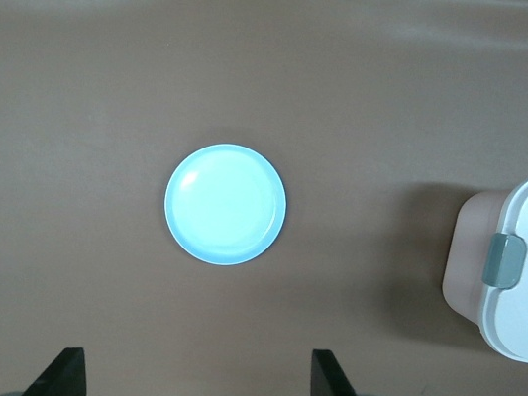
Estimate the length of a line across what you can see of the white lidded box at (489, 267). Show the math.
Actual span: about 21.1 cm
Endpoints: (489, 191), (489, 343)
Span in the image = 343 - 191 = 152 px
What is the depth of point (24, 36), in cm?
58.8
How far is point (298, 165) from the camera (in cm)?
60.3
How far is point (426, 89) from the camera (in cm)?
59.2
